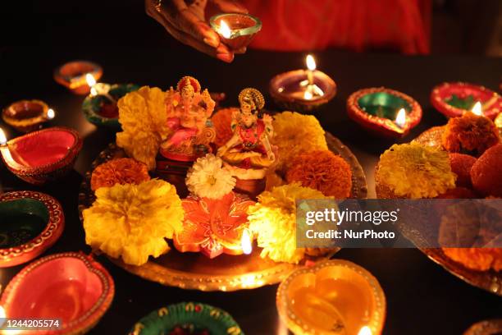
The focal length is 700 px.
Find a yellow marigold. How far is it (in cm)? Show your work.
Pixel: (134, 220)
Edge pixels: (85, 234), (181, 207)
Size in pixels = √((181 - 85)² + (234 - 207)²) = 100 px
Physical size ≈ 7.5 cm
Distance from the camera = focal length · physical size / size in pixels = 700 · 7.5 / 100 = 52.5 cm
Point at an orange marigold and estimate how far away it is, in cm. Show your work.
Pixel: (322, 173)
Edge pixels: (292, 163), (351, 182)
Size in pixels = √((351 - 292)² + (182 - 163)²) = 62 px
Physical size ≈ 5.1 cm
Distance from the camera = focal length · physical size / size in pixels = 700 · 5.1 / 62 = 57.6 cm
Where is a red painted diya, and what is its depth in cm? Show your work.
Pixel: (213, 225)
Edge pixels: (174, 243), (253, 204)
Size in pixels = √((253 - 174)² + (243 - 204)²) = 88 px
Physical size ≈ 7.1 cm
Distance from the camera = focal length · physical size / size in pixels = 700 · 7.1 / 88 = 56.5 cm
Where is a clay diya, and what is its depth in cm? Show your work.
Pixel: (384, 111)
Edge pixels: (347, 103), (420, 119)
Size in pixels = √((420 - 347)² + (119 - 103)²) = 75 px
Physical size ≈ 7.5 cm
Distance from the camera = focal length · physical size / size in pixels = 700 · 7.5 / 75 = 70.0 cm
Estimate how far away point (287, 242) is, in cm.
53.0
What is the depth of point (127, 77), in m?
0.783
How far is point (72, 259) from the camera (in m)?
0.533
